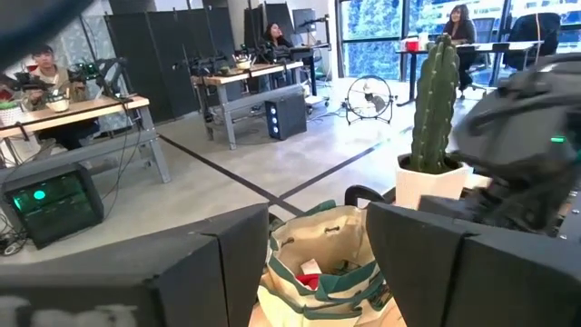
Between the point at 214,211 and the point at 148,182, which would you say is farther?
the point at 148,182

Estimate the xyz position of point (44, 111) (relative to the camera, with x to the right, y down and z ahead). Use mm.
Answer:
(-2084, -462, 2439)

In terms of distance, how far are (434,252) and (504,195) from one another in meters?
0.225

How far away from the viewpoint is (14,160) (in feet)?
7.975

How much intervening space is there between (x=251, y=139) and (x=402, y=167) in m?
3.315

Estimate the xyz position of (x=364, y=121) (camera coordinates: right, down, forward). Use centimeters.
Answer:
(98.7, -61.7, 402.7)

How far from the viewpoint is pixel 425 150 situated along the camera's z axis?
21.87 inches

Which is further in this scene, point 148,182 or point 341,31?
point 341,31

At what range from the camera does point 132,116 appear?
2793 mm

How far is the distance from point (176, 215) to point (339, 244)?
2.186m

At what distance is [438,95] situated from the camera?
0.508 metres

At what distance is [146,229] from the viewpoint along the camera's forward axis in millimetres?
2254

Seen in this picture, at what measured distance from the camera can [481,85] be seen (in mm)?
3881

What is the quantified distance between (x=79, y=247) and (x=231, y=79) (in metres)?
2.176

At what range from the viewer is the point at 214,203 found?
2.492 m

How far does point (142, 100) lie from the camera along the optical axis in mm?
2605

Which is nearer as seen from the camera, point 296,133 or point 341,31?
point 296,133

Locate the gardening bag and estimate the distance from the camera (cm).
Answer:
[331,264], 47.0 cm
